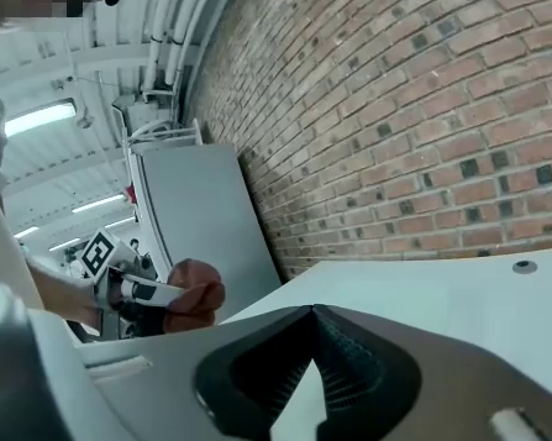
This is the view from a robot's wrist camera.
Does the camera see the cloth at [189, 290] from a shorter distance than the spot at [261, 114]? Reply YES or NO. YES
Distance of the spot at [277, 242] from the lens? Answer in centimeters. 112.2
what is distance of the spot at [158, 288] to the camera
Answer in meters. 0.234
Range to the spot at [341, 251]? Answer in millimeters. 721
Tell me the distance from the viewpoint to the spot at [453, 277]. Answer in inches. 11.9
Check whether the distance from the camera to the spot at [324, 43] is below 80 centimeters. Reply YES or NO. YES
